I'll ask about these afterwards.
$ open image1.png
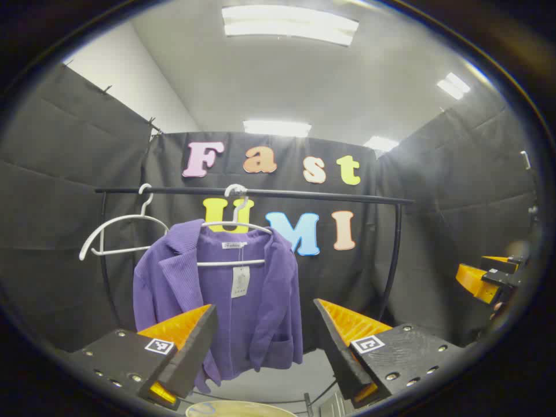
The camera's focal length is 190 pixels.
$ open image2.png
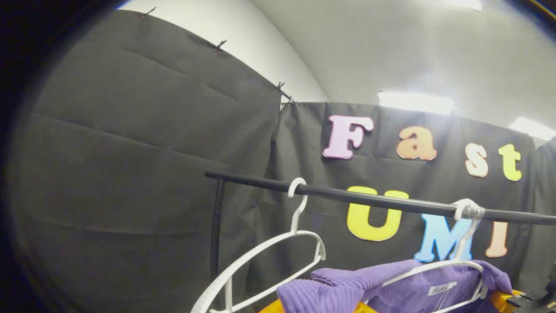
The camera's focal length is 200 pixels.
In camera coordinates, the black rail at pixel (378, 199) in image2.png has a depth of 9.9 in.
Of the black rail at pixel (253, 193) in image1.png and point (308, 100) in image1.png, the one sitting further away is point (308, 100) in image1.png.
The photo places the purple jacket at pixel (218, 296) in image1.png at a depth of 15.2 in.
